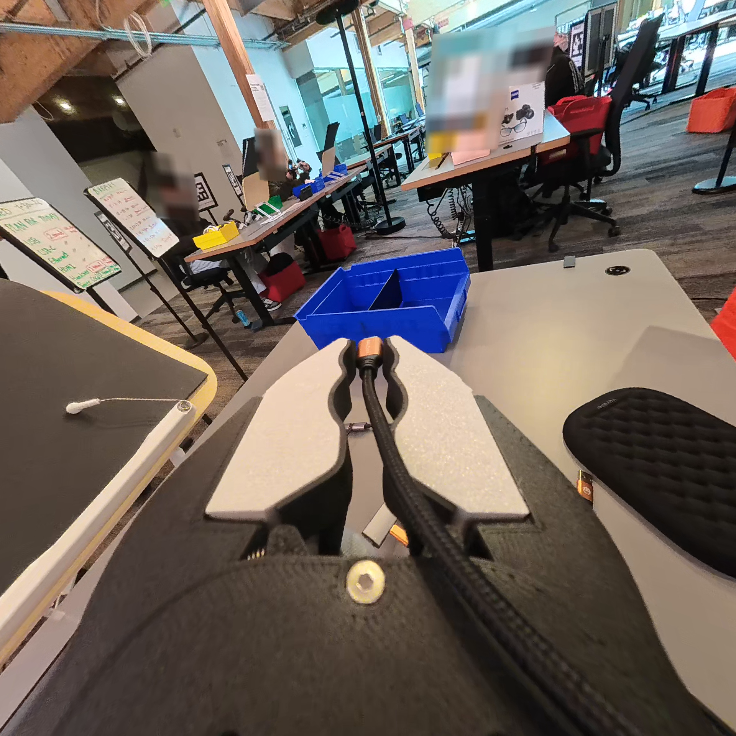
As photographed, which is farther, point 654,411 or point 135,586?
point 654,411

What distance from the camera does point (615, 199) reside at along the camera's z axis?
8.264 ft

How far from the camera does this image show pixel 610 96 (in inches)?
70.28

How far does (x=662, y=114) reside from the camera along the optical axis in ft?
12.862

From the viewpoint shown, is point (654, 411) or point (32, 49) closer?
point (654, 411)

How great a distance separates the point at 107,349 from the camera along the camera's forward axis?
33.6 centimetres

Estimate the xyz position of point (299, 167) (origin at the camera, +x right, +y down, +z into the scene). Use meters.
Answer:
(-0.758, -2.211, 3.401)

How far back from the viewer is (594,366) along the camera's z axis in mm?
413

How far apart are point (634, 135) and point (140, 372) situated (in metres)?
5.536

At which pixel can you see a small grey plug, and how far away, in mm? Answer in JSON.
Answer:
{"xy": [355, 427], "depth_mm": 451}

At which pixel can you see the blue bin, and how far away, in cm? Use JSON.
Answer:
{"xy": [390, 314], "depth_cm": 50.2}

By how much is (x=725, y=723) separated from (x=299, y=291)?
3277 mm

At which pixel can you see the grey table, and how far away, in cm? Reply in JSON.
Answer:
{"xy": [538, 358], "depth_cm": 45.6}

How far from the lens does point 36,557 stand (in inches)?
8.72

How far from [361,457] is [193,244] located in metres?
2.907

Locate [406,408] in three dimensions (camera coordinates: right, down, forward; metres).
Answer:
(0.011, 0.012, 0.089)

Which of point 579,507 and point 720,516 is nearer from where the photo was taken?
point 579,507

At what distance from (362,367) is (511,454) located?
65 mm

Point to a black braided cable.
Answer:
(382, 430)

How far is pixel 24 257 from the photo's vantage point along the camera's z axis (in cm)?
310.7

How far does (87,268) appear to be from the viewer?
1.146m
